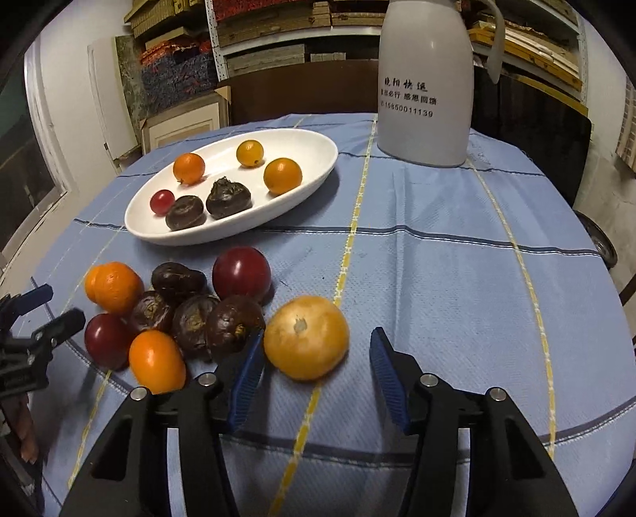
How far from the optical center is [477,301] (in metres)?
0.142

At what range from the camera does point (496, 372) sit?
10.7cm

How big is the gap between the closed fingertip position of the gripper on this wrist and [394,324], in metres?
0.045

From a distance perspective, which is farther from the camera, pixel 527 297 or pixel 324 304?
pixel 527 297

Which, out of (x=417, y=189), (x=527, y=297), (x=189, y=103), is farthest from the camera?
(x=189, y=103)

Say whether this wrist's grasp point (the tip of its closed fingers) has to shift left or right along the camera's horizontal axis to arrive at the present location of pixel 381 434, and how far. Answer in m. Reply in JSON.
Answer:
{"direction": "right", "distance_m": 0.029}

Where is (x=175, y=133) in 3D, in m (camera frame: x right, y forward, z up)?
(-0.782, 1.004, 0.743)

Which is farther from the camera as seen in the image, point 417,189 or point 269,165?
point 417,189

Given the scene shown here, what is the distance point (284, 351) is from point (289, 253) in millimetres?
101

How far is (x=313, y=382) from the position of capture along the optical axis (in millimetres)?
121

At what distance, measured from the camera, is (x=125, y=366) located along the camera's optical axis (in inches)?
5.05

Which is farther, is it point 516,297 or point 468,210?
point 468,210

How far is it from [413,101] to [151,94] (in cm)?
161.9

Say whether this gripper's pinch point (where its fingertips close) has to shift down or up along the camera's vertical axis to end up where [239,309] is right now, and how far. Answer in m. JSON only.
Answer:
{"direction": "up", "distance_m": 0.018}

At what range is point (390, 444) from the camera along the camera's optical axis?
9.3 cm

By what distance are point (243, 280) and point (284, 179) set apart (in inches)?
4.68

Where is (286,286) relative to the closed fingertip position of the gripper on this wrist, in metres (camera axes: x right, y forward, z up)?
(-0.024, 0.039, 0.026)

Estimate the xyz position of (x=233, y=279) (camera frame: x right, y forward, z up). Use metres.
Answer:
(-0.050, 0.137, -0.005)

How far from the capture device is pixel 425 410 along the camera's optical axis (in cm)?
6.1

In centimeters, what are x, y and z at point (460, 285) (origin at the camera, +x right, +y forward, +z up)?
(10.0, 15.3, -1.1)

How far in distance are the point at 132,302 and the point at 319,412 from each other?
149 mm

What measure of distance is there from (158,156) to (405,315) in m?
0.649

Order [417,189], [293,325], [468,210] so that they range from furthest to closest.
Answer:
1. [417,189]
2. [468,210]
3. [293,325]

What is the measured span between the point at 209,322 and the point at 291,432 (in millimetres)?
69

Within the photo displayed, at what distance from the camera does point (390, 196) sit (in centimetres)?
23.2

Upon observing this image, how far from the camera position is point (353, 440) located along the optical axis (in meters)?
0.097

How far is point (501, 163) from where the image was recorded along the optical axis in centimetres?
27.6
